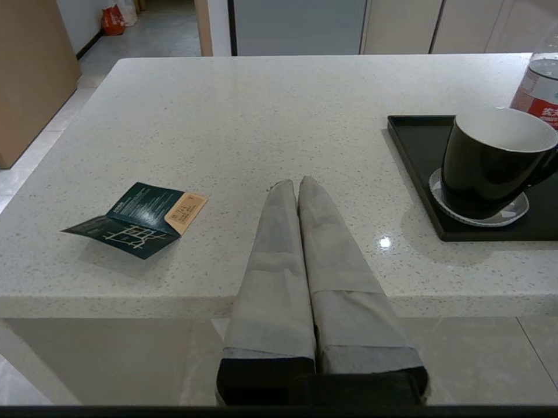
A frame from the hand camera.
line length the mug near (493, 159) to pixel (103, 295):
38 centimetres
the mug near (493, 159) z-depth:
35 centimetres
true distance pixel (14, 31) to pixel (34, 100):
37 centimetres
measured depth of pixel (34, 100):
221 centimetres
sensor-to-pixel (59, 229) distance:
40 centimetres
lens-to-pixel (14, 31) distance:
203 centimetres
